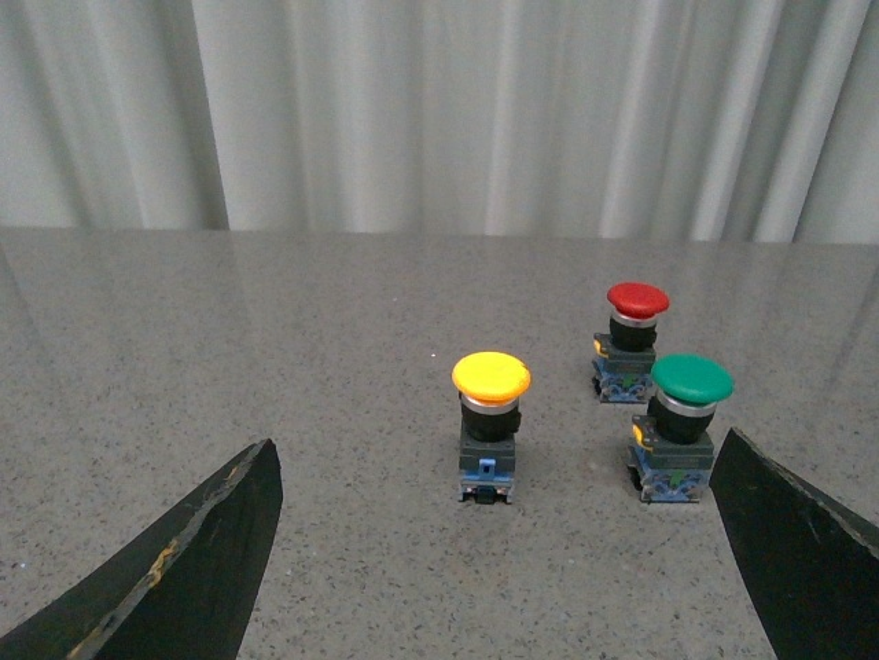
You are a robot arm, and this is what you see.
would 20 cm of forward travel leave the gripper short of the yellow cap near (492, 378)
No.

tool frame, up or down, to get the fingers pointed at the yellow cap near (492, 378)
Down.

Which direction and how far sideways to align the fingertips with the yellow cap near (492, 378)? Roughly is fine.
2 cm to the right.

